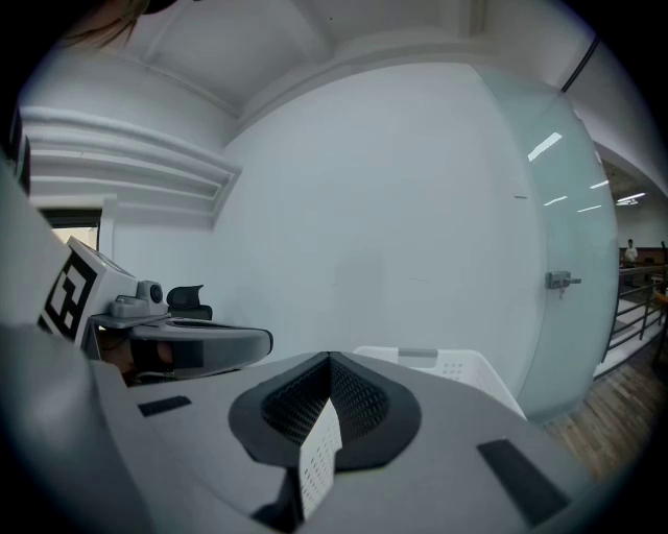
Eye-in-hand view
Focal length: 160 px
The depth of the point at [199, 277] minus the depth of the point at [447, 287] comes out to 61 centimeters.
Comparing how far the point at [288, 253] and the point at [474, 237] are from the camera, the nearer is the point at [474, 237].
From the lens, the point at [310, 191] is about 88 centimeters away.
